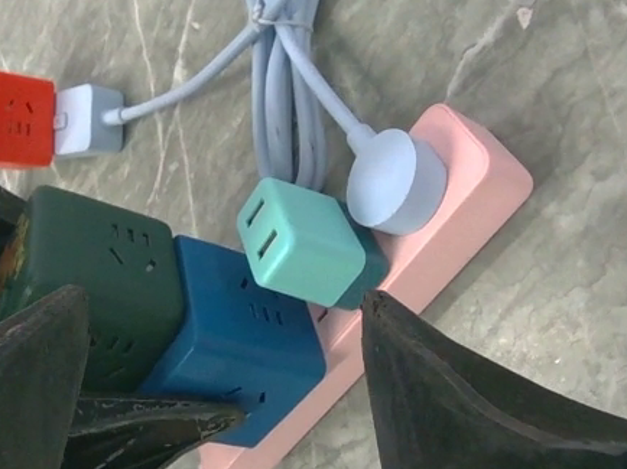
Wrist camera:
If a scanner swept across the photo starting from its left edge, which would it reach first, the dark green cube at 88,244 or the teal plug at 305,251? the dark green cube
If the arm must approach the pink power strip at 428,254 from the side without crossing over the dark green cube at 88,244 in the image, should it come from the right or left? right
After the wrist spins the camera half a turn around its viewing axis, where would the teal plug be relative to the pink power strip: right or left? right
